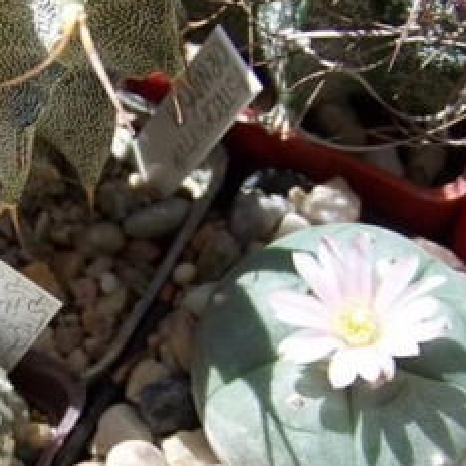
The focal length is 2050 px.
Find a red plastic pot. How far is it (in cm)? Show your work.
Position in the image: (350, 167)
Opposite edges: (129, 87), (462, 211)
Apparent size = √((462 - 129)² + (211 - 87)²) = 355 px
Actual size ≈ 6.3 cm
Distance from the camera = focal length × actual size / apparent size = 2050 × 6.3 / 355 = 36.4 cm
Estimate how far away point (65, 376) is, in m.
0.338
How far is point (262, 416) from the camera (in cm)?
31.5
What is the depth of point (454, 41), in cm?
33.4
